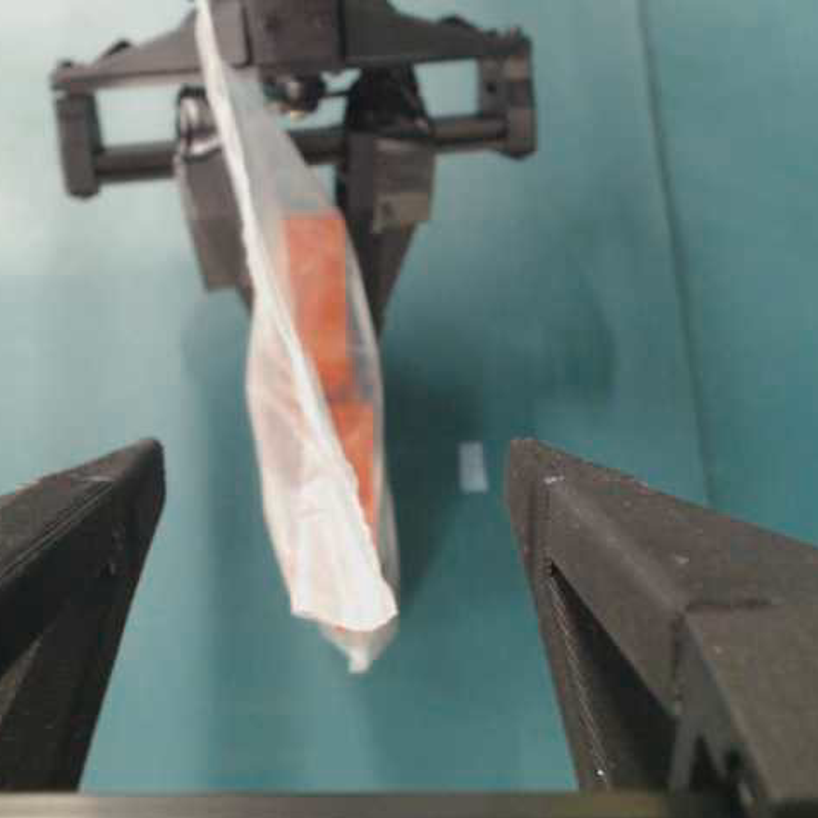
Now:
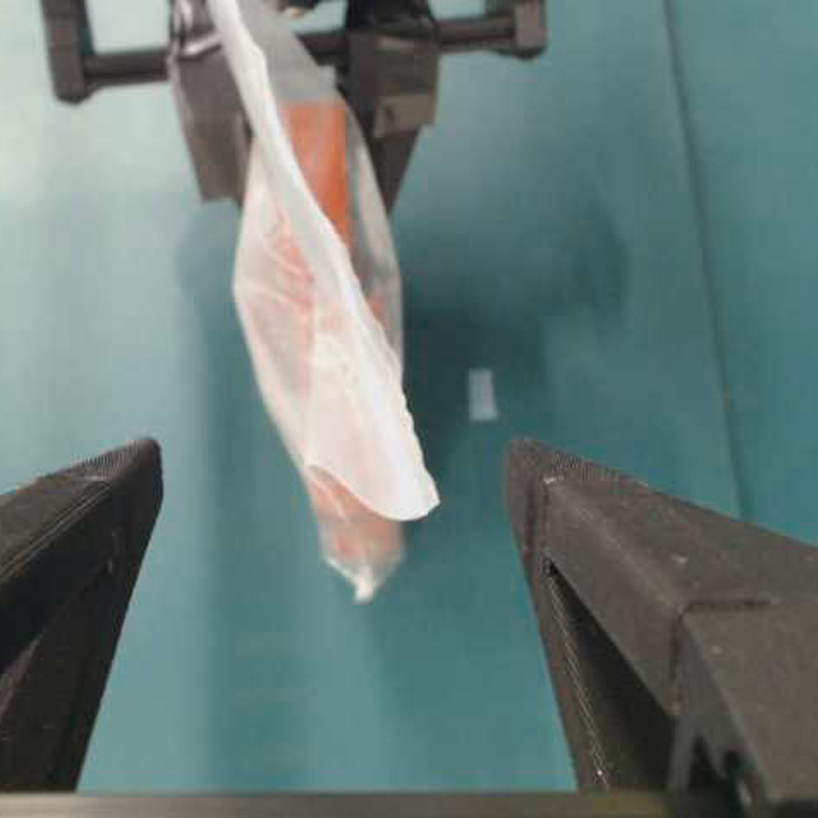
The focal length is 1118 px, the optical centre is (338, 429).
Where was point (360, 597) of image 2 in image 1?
[355, 667]
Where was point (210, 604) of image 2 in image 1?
[208, 671]
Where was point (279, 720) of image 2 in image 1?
[274, 786]
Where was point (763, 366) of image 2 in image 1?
[745, 444]
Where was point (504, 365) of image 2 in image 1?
[495, 440]
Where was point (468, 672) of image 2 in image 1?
[457, 741]
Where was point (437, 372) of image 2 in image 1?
[430, 446]
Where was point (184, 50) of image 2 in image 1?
[190, 150]
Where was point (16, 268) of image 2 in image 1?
[25, 341]
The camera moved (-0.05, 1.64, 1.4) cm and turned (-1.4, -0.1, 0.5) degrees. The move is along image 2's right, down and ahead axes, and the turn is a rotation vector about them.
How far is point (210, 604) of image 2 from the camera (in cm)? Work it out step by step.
Match in image 1: (208, 671)
Lens distortion: small
With the camera's turn undone = (208, 671) rotated by (1.4, 0.1, -0.5) degrees = (213, 644)
Shift in y = 644 - 604 = 40 px
Pixels from centre = 644 - 429 = 215 px
Depth = (focal length * move down - pixels from centre * move ahead) / shift = (1118 * 1.64 - 215 * 1.4) / 40 = (1833.52 - 301) / 40 = 1532.52 / 40 = 38.3 cm
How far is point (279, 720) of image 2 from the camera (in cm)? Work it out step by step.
Match in image 1: (274, 786)
Lens distortion: small
With the camera's turn undone = (274, 786) rotated by (1.4, 0.1, -0.5) degrees = (279, 757)
Shift in y = 757 - 720 = 37 px
Pixels from centre = 757 - 429 = 328 px
Depth = (focal length * move down - pixels from centre * move ahead) / shift = (1118 * 1.64 - 328 * 1.4) / 37 = (1833.52 - 459.2) / 37 = 1374.32 / 37 = 37.1 cm
